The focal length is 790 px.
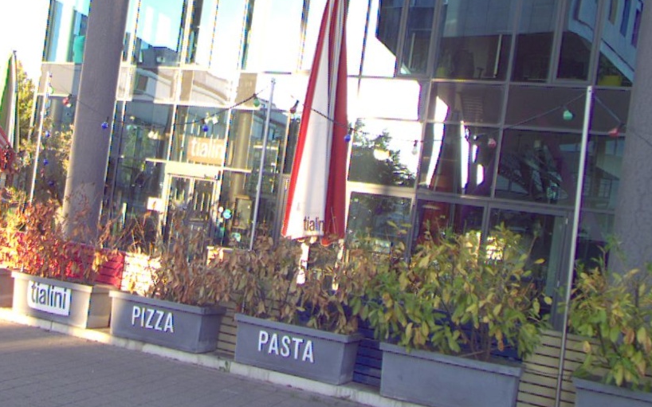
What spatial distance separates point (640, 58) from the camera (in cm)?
842

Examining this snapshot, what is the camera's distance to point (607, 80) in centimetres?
1467

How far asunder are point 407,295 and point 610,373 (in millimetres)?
1562

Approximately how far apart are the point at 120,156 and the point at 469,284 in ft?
41.6

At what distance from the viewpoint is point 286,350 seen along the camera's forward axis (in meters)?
6.75

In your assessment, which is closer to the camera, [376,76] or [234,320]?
[234,320]

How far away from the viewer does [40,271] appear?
8.13 m

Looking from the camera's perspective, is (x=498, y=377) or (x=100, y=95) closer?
(x=498, y=377)

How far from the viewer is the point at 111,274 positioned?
26.1 ft

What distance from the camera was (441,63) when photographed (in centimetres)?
1565

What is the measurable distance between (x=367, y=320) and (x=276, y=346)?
0.78 meters

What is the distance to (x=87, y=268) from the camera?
7686 mm

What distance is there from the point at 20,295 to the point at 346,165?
4956 mm

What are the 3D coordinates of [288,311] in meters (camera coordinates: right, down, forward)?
(-0.35, 0.93, 7.09)

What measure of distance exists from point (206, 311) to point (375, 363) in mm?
1637

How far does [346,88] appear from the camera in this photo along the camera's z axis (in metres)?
11.0

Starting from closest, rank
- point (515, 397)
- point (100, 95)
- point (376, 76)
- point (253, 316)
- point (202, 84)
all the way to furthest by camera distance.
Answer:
point (515, 397) → point (253, 316) → point (100, 95) → point (376, 76) → point (202, 84)

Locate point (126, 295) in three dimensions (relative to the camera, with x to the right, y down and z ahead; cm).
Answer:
(-194, 86, 748)

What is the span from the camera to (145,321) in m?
7.17

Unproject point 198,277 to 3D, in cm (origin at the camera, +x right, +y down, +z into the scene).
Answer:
(-115, 64, 699)

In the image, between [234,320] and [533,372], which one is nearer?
[533,372]

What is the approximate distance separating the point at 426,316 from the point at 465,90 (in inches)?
372

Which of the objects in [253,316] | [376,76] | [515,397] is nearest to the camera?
[515,397]
